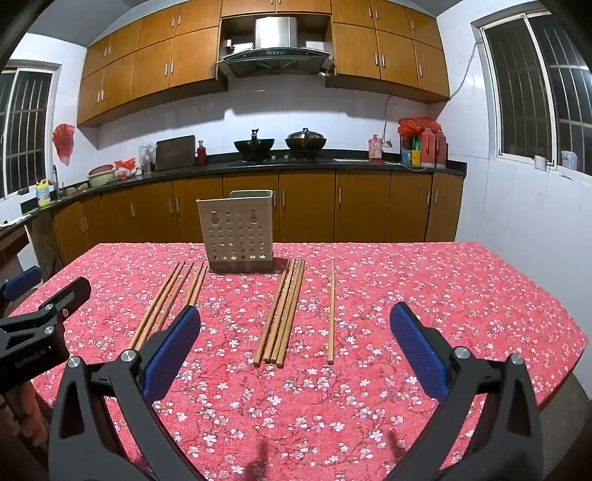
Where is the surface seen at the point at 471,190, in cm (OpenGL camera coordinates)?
(145.3, 40.8, -143.8)

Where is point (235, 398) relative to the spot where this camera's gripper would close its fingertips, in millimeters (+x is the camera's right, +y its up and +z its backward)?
(-61, -121, -53)

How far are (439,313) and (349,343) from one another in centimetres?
15.7

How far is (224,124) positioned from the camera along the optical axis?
1.793 metres

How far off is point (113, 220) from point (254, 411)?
77.80 inches

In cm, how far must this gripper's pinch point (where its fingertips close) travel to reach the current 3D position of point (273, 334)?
16.2

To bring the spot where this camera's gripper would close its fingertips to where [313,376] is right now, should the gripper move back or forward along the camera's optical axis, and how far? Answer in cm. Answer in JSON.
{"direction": "forward", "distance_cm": 8.3}

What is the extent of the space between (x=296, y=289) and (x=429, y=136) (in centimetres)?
190.5

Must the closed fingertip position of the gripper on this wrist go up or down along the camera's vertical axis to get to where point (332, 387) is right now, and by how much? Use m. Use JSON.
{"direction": "down", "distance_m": 0.114}

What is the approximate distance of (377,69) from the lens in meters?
1.357

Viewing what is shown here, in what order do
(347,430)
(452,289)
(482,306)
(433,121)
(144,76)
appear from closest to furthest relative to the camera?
(347,430), (482,306), (452,289), (144,76), (433,121)

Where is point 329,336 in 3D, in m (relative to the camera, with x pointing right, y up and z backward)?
(0.042, -0.120, -0.264)

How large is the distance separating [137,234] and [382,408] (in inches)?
75.67

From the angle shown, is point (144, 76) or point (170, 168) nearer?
point (144, 76)

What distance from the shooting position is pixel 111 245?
1.735ft

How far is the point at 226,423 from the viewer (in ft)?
0.502

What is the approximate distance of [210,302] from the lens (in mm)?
331

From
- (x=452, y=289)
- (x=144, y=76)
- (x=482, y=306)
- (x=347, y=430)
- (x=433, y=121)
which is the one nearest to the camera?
(x=347, y=430)

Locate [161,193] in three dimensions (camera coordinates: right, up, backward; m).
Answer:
(-0.968, 0.338, -1.421)

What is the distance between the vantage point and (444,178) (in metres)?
1.506

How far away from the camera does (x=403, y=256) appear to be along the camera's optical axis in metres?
0.480

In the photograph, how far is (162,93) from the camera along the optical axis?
1374mm

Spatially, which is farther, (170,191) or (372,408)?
(170,191)

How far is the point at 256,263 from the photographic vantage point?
42.1 cm

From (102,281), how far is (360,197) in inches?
59.61

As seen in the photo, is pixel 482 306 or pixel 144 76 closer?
pixel 482 306

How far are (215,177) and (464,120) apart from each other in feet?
6.777
